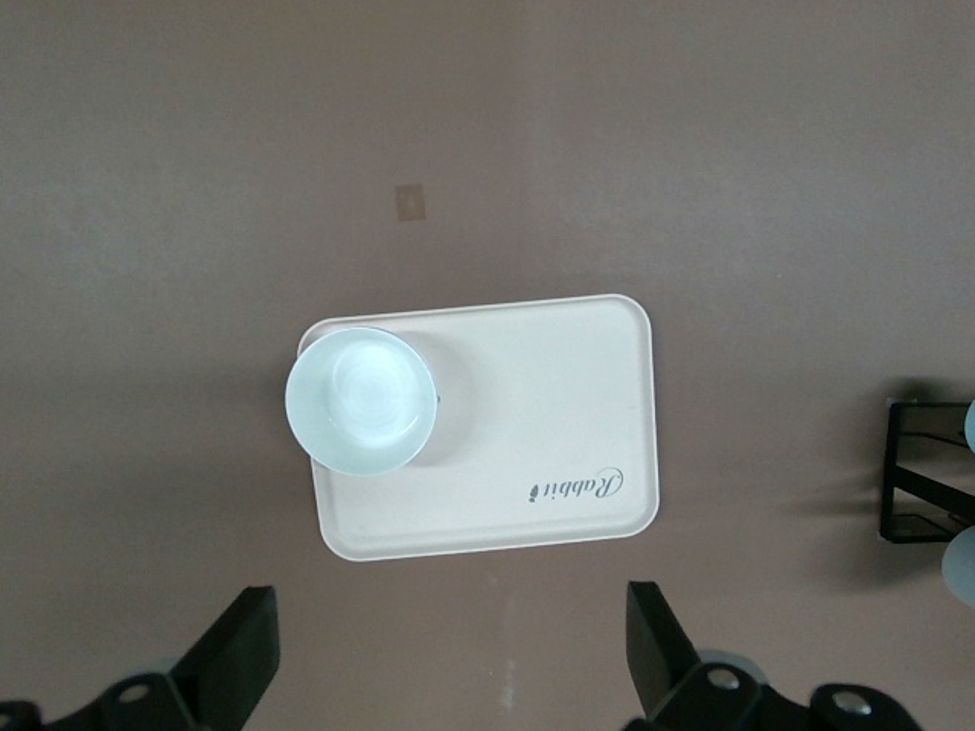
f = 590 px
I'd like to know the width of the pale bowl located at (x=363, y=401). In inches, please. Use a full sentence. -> Width-wise, the pale bowl located at (x=363, y=401) comes in at 4.7 in.
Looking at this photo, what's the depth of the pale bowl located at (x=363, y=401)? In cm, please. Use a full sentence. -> In camera coordinates, the pale bowl located at (x=363, y=401) has a depth of 50.4 cm.
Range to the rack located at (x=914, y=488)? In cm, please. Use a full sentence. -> From the lens, the rack located at (x=914, y=488) is about 50.1 cm away.
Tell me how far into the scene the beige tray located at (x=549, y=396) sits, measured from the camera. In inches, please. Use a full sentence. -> Along the camera's viewing axis, the beige tray located at (x=549, y=396) is 20.6 in out.
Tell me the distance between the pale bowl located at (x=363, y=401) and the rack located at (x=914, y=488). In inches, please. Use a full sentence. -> distance from the pale bowl located at (x=363, y=401) to the rack located at (x=914, y=488) is roughly 18.8 in
